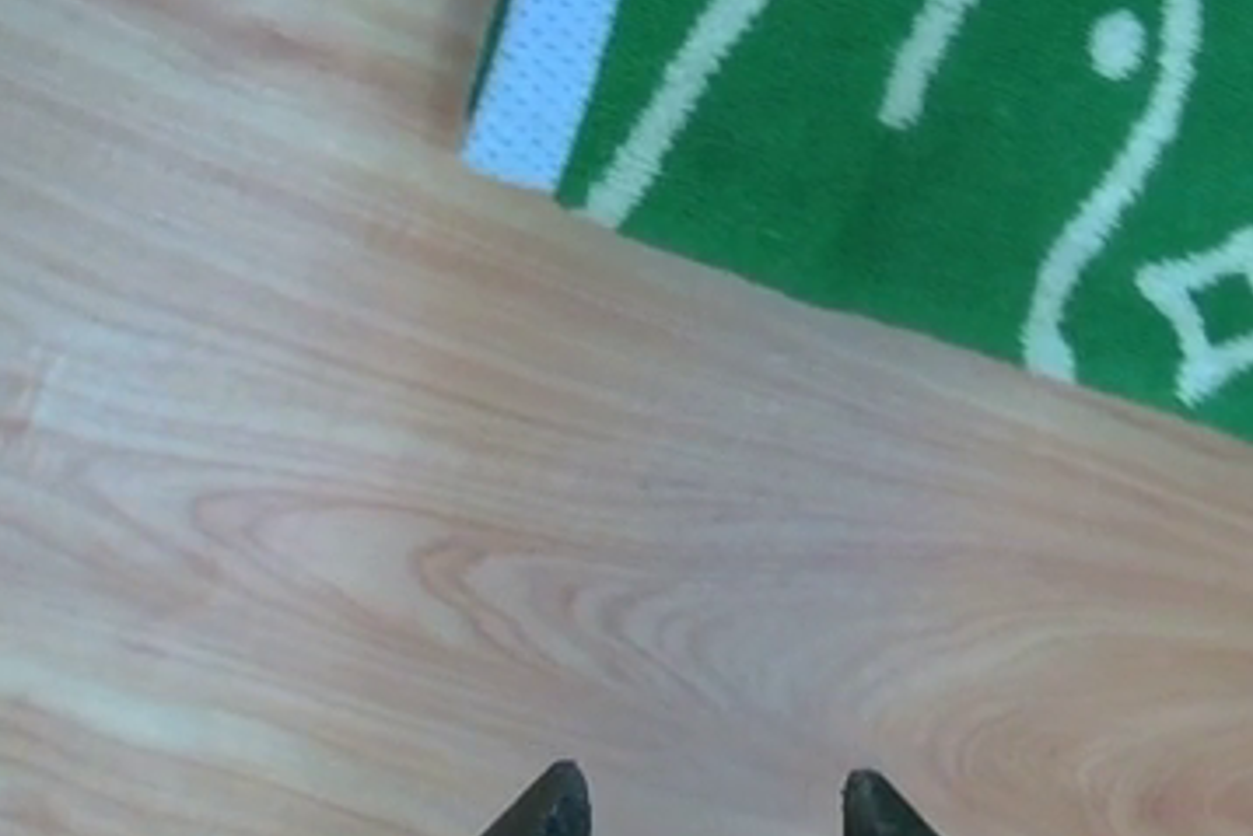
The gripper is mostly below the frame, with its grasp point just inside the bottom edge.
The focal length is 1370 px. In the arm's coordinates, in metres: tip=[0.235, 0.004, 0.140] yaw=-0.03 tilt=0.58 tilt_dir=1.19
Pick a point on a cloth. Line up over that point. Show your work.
Cloth: at (1226, 99)
Spot straight below the gripper: (569, 515)
Gap right in the picture: about 0.131 m
Gap up in the picture: about 0.081 m
Picture right, in the arm's axes = (cos(yaw), sin(yaw)) = (cos(-0.03), sin(-0.03)) = (1.000, -0.030)
Picture up, in the arm's axes = (-sin(yaw), cos(yaw)) = (0.030, 1.000)
Move = gap right * picture right + gap up * picture up = 0.131 * (1.000, -0.030) + 0.081 * (0.030, 1.000) = (0.133, 0.077) m
Target = tip + move = (0.235, 0.004) + (0.133, 0.077) = (0.368, 0.081) m
Distance to move = sqrt(0.133^2 + 0.077^2) = 0.154 m
Lined up before moving (within 0.02 m)? 0.154 >= 0.02, so no
